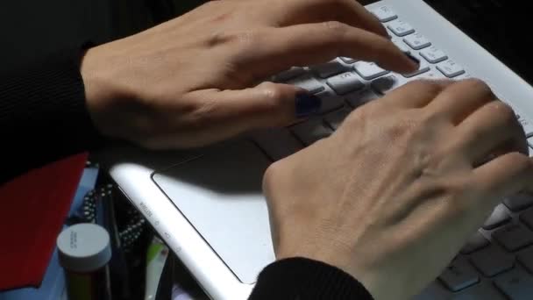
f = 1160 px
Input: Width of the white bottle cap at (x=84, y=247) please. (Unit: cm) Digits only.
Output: 3.5
